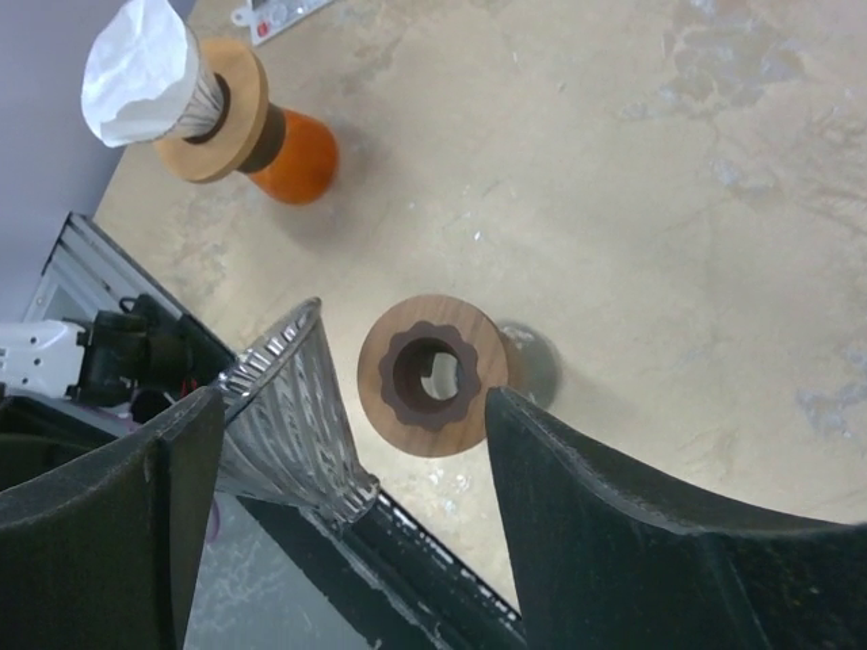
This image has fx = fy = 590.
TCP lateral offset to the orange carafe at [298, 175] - 5.5 cm left
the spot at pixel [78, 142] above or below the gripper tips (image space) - above
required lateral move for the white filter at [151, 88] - left
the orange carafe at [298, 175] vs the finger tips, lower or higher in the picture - higher
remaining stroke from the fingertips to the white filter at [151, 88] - 30.2 cm
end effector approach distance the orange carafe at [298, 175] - 38.3 cm
